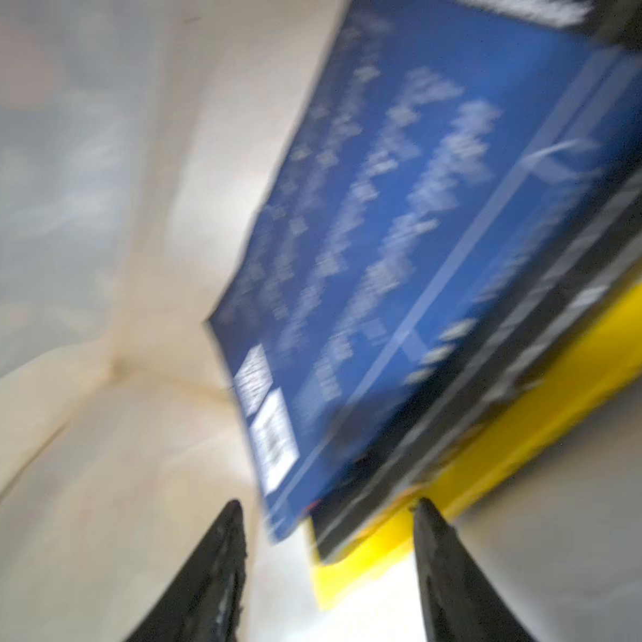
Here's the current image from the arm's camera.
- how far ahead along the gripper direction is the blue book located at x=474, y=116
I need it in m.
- 0.03 metres
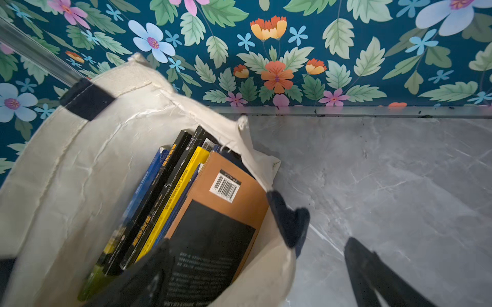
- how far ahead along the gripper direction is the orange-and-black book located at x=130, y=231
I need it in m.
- 0.10 metres
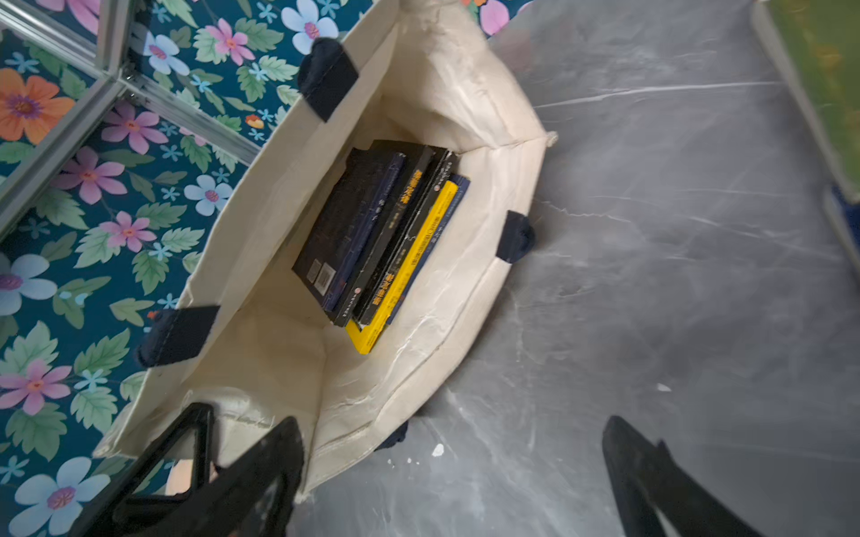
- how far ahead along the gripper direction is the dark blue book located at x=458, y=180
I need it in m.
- 0.28 metres
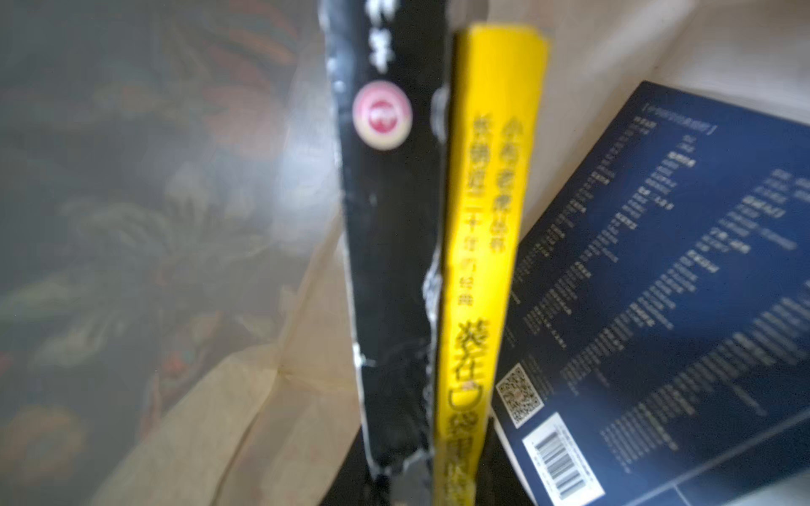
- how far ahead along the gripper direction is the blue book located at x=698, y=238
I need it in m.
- 0.05 metres
